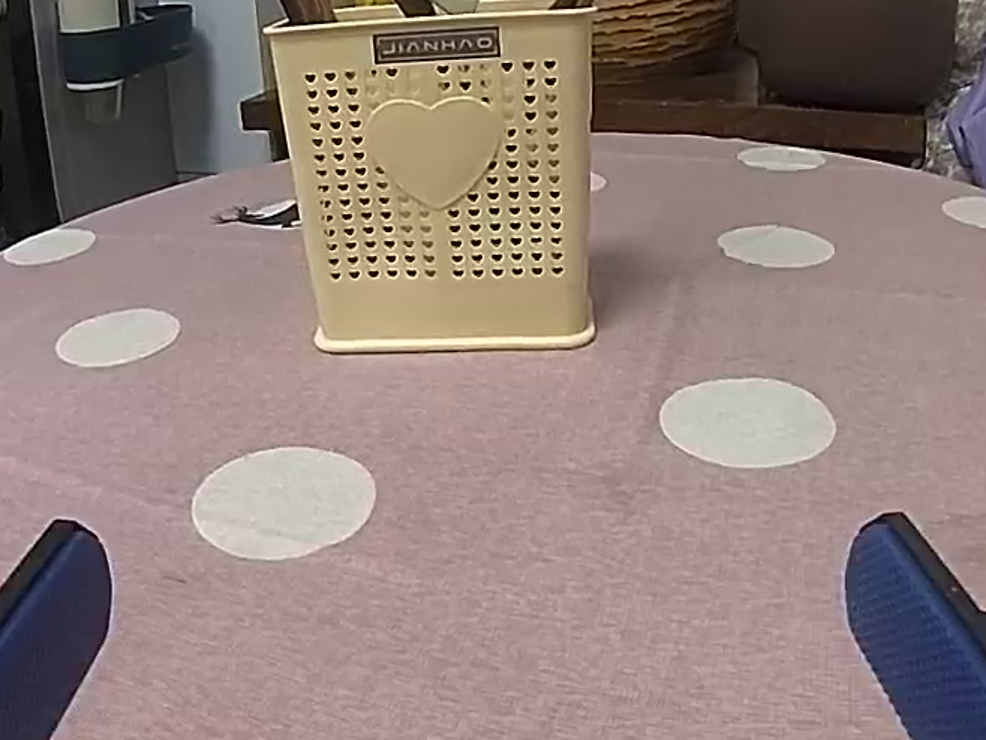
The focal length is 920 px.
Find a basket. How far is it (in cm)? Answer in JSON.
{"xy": [438, 137], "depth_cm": 39.6}
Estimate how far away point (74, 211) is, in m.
1.07
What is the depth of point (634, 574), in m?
0.28
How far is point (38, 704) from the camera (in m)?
0.08
